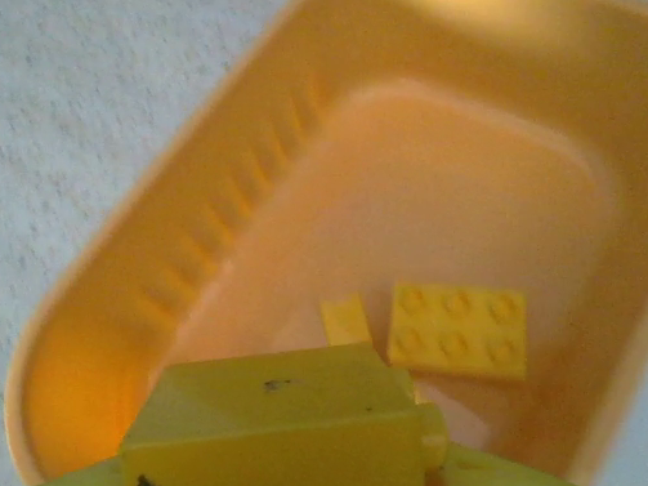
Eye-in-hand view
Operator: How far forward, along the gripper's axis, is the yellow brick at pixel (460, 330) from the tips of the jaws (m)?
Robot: 0.089 m
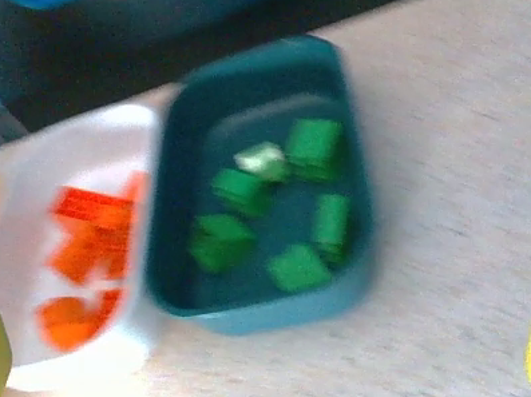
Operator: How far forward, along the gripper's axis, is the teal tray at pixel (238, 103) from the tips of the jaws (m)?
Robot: 0.397 m
